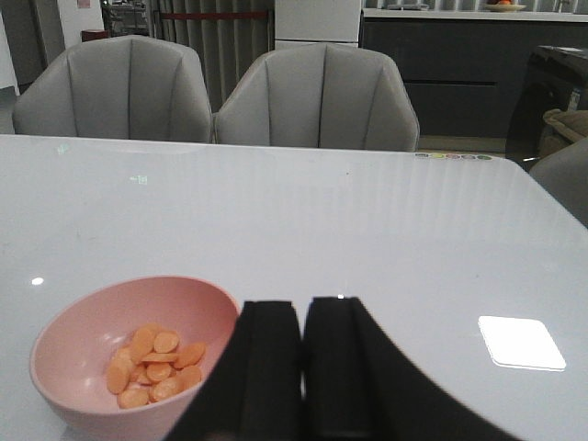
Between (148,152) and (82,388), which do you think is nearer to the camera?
(82,388)

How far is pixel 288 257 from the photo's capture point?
1.637ft

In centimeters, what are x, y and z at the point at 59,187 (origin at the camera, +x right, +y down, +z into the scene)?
(-37.5, -3.6, 71.4)

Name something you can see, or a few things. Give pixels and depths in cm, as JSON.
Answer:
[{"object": "bowl", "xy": [129, 358], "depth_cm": 31.7}]

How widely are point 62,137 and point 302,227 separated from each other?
0.840 m

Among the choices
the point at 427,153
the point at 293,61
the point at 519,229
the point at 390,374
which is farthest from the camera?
the point at 293,61

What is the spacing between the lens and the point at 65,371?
289 millimetres

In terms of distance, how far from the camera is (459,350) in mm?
370

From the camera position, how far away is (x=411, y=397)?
74 millimetres

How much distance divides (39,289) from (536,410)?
1.469 ft

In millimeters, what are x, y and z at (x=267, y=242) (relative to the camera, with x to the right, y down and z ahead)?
(-35, 37, 529)

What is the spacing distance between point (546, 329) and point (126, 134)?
109.2cm

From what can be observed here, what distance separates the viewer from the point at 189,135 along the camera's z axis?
1.081 meters

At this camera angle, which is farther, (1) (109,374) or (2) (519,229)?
(2) (519,229)

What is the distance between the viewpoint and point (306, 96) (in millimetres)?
1134

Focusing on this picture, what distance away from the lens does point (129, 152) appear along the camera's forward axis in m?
0.881

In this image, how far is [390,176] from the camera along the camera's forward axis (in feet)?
2.355

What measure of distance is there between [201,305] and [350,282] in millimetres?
172
